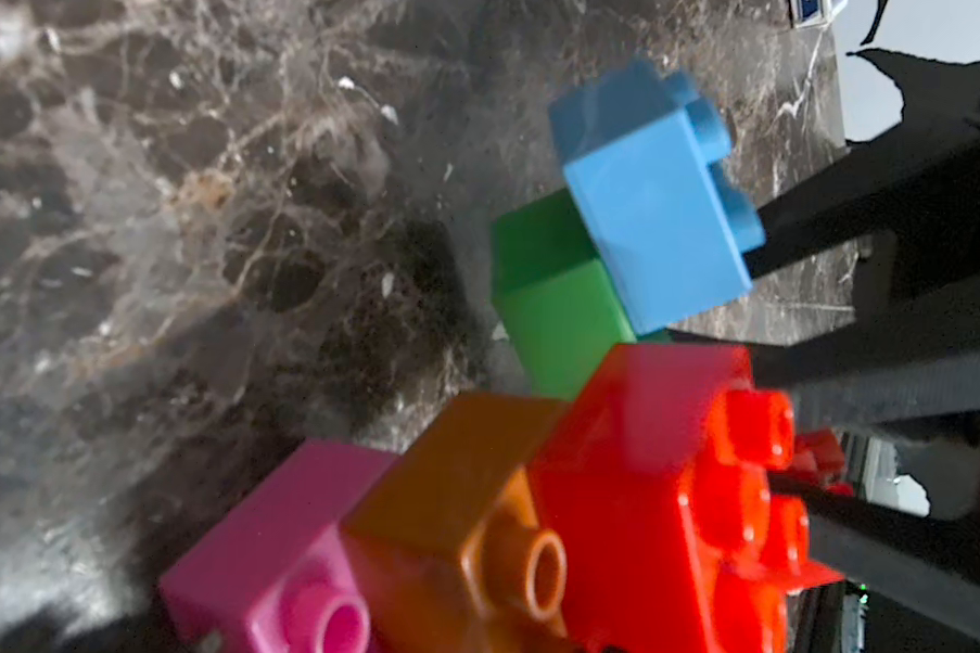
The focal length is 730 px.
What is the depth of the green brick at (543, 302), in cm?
11.9
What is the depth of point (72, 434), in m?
0.089
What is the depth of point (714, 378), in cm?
9.7
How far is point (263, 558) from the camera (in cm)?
9.3
